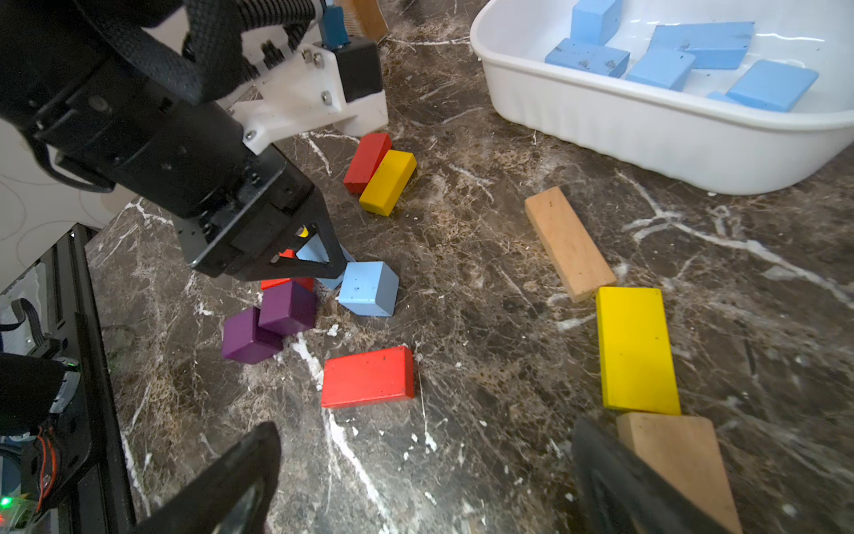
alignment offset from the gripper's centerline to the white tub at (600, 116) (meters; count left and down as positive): (-0.11, -0.08)
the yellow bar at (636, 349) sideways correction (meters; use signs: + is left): -0.11
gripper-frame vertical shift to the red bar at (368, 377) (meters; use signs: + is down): 0.06
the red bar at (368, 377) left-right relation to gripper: left
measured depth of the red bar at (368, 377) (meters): 0.19
